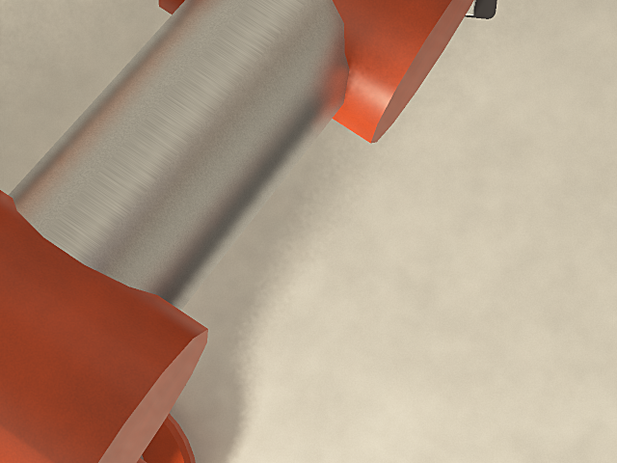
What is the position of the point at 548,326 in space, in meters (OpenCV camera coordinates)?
(0.170, 0.068, 1.031)

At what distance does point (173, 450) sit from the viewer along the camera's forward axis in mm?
995

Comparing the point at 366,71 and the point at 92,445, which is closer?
the point at 92,445

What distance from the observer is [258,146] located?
58.5cm

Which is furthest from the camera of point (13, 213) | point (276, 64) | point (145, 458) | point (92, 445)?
point (145, 458)

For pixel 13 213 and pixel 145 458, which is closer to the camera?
pixel 13 213

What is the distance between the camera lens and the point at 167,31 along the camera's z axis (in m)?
0.606

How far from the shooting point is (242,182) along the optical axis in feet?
1.907

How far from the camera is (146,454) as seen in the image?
3.267ft

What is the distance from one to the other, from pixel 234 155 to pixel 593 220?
0.520 meters

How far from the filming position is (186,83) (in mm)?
577

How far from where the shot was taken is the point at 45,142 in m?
1.059

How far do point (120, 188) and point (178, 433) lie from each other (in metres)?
0.476

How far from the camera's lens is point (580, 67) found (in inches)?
41.43

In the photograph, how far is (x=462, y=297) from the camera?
103.6cm

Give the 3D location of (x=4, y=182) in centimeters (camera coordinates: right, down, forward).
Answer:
(-22.2, -3.5, 105.7)

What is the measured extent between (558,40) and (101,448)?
25.56 inches

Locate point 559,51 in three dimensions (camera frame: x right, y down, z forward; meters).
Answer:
(0.183, -0.131, 1.054)

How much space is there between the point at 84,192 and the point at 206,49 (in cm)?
8.3

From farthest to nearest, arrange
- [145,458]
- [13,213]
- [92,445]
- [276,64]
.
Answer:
[145,458] > [276,64] > [13,213] > [92,445]

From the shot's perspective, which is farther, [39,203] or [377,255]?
[377,255]

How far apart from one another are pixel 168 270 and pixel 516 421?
1.716 ft

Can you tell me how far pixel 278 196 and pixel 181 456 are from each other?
0.199 m
